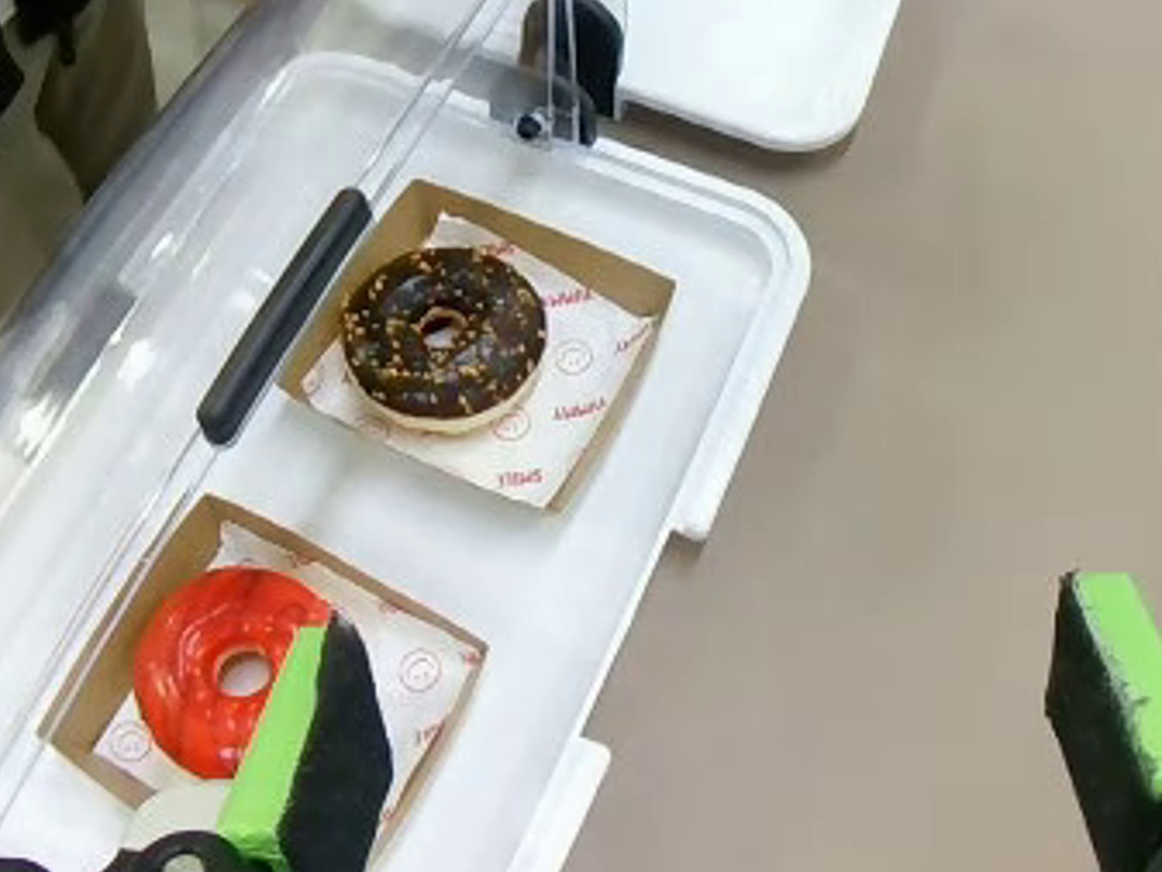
Horizontal move in the image needed to bring the chocolate donut at pixel column 446, row 329 to the red donut at pixel column 225, row 618: left.
Vertical direction in the photo, the red donut at pixel column 225, row 618 to the chocolate donut at pixel column 446, row 329: up.
